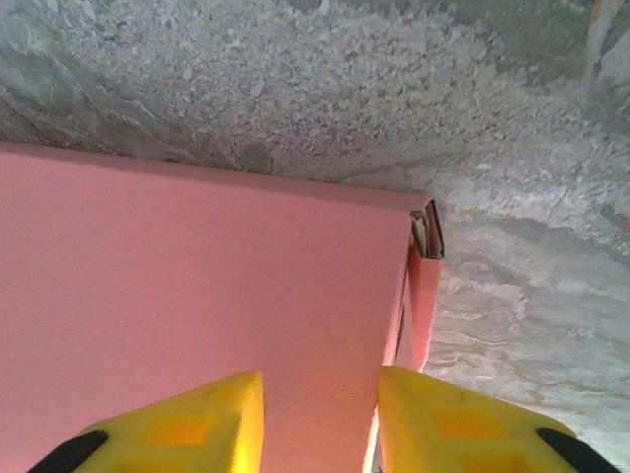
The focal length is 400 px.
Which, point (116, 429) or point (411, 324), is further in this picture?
point (411, 324)

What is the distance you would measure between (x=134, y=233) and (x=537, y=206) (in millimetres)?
113

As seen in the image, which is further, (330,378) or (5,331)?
(5,331)

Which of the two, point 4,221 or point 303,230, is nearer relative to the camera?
point 303,230

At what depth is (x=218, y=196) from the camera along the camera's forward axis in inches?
4.10

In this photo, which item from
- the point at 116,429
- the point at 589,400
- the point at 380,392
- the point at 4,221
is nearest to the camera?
the point at 116,429

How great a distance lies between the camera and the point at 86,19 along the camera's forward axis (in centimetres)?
11.8

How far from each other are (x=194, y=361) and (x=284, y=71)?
83 mm

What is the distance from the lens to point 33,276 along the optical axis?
122 millimetres

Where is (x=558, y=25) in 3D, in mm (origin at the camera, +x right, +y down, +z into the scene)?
(52, -45, 84)

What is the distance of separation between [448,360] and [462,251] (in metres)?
0.057

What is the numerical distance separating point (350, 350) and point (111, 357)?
0.234 feet

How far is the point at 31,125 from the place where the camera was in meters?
0.154

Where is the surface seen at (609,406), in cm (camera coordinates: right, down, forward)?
(11.1, 6.4, 14.7)

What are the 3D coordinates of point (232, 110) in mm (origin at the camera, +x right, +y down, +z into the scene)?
(-25, -39, 122)

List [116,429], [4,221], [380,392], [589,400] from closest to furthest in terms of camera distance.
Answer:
[116,429], [380,392], [4,221], [589,400]

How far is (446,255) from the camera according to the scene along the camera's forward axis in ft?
0.423

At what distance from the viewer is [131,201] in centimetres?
11.2

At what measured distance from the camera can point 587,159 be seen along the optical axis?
98 mm

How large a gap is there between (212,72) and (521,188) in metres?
0.094

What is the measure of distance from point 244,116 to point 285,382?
0.078 meters

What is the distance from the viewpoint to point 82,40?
0.123 m

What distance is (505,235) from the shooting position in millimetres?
118
